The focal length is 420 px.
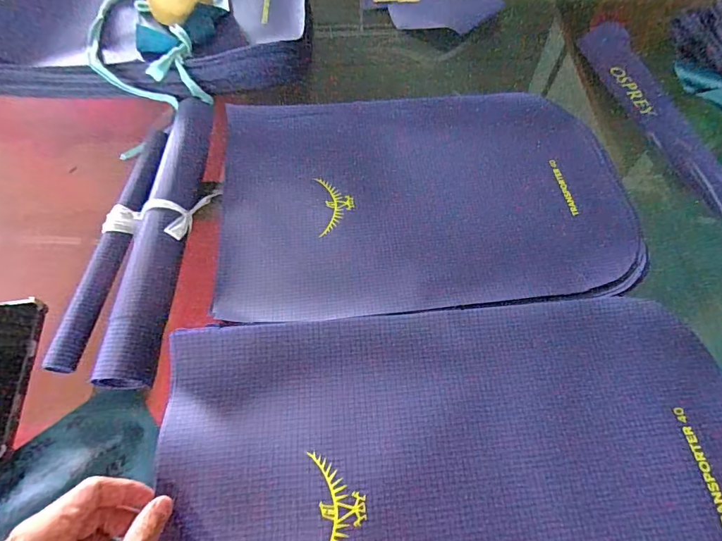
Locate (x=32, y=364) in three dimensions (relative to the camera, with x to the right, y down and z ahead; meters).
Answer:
(-0.332, 0.096, 0.462)

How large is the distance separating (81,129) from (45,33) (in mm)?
151

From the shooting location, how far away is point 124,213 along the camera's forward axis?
20.84 inches

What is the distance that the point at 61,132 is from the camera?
0.705 m

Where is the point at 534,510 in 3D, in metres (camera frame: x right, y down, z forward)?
(0.166, 0.229, 0.385)

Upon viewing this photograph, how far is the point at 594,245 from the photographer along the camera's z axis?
0.498 m

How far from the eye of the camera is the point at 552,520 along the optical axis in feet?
1.237

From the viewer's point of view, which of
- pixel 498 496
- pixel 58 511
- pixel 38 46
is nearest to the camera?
pixel 58 511

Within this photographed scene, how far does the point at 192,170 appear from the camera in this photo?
1.890 ft

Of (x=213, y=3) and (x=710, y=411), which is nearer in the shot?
(x=710, y=411)

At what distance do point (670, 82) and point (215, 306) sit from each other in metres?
0.813

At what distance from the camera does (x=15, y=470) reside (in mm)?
409

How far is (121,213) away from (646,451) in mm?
613

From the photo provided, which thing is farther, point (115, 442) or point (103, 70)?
point (103, 70)

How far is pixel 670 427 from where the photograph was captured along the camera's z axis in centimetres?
35.1

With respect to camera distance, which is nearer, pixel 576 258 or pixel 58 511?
pixel 58 511

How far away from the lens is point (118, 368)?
0.423 metres

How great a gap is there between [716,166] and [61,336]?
34.23 inches

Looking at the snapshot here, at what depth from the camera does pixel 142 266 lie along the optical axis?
1.546 ft

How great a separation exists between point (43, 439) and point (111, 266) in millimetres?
183

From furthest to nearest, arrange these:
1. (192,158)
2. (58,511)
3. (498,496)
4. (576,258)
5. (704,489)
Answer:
(192,158)
(576,258)
(498,496)
(704,489)
(58,511)

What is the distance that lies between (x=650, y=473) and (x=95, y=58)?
0.833 metres

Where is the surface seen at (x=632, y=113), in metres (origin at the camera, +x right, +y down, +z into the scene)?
(0.455, -0.264, 0.657)
